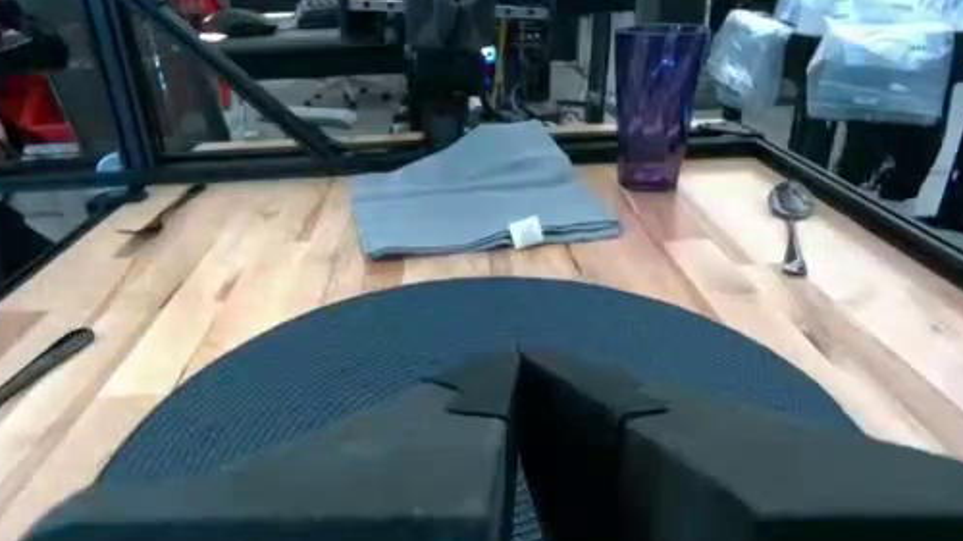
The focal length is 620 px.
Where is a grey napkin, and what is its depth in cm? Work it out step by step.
Position in the image: (436, 208)
Edges: (352, 200), (578, 179)
Apparent size = √((578 − 352)² + (200 − 179)²) = 227 px
Real size ≈ 23.9 cm
Distance from the camera = focal length × real size / apparent size = 620 × 23.9 / 227 = 65.3 cm
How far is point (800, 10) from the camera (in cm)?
132.9
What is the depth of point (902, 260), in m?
0.493
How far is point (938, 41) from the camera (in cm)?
116.1
